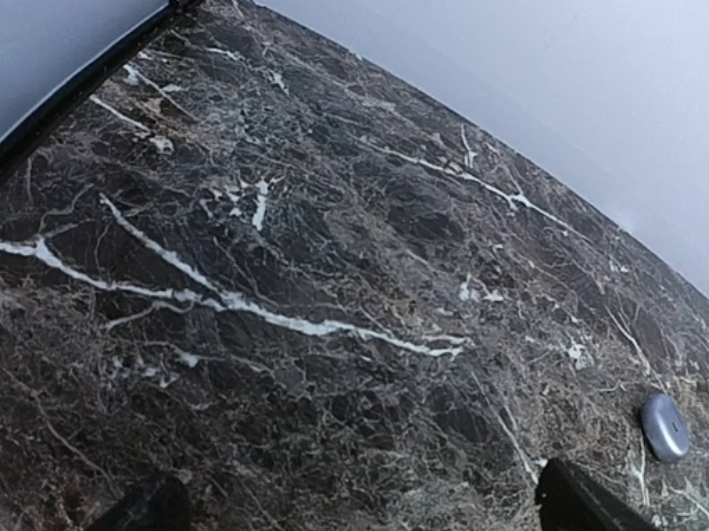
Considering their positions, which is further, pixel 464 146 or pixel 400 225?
pixel 464 146

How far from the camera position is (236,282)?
240mm

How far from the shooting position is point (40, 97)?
250 mm

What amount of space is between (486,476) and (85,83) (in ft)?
1.13

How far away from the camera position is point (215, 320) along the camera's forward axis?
0.727ft

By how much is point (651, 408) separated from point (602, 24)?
372mm

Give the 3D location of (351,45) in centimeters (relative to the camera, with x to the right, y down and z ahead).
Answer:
(-0.3, -23.2, 46.7)

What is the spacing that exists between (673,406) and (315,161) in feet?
1.17

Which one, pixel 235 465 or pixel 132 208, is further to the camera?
pixel 132 208

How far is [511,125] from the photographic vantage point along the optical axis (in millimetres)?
504

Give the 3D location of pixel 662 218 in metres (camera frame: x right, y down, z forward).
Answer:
(0.420, -0.061, 0.555)

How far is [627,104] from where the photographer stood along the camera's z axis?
0.46 m

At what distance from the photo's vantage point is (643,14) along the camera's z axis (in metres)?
0.38

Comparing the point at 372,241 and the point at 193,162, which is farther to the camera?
the point at 372,241

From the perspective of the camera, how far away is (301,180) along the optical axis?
0.30m

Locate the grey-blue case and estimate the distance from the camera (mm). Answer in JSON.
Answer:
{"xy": [668, 429], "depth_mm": 318}

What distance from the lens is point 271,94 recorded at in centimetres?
34.1

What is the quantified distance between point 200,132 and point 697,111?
0.53 meters
